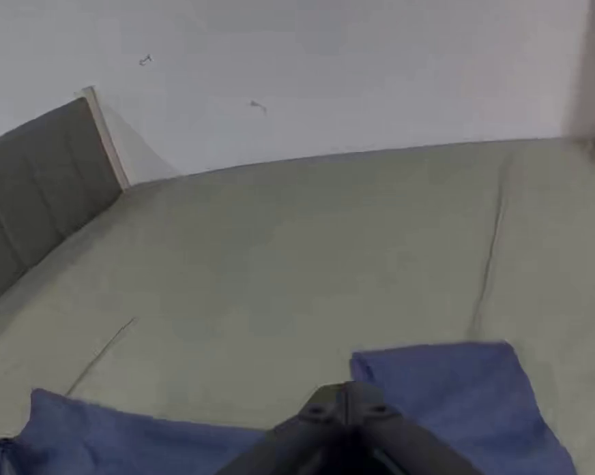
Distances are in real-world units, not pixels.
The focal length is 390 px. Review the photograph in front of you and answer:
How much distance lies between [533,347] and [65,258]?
1.023 metres

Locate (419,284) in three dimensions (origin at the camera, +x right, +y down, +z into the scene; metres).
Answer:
(0.164, 0.064, 0.503)

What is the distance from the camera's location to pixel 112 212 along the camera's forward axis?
111.3cm

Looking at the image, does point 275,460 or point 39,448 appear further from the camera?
point 39,448

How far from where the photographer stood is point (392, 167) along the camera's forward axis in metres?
0.868

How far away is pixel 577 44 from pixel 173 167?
1.236 meters

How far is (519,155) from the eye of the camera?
0.770 meters

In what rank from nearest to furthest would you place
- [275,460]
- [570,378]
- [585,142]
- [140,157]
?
[275,460], [570,378], [585,142], [140,157]

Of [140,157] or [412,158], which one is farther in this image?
[140,157]

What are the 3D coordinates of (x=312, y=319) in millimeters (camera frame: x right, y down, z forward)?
(19, 107, 501)

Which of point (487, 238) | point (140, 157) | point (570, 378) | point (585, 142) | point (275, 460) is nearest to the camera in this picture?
point (275, 460)

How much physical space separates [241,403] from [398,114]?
80.0 centimetres

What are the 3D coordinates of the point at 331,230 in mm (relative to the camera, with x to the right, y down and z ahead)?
(60, -13, 686)

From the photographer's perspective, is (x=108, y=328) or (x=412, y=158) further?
(x=412, y=158)

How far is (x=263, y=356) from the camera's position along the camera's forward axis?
0.463m

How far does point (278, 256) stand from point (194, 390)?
0.918 feet

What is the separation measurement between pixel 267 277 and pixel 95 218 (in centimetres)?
78.3

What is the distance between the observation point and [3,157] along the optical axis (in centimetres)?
85.5

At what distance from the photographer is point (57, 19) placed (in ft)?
3.473

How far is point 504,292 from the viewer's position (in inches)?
17.51

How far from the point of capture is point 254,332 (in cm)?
50.5

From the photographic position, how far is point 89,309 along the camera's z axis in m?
0.659

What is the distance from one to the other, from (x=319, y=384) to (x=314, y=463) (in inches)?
13.71
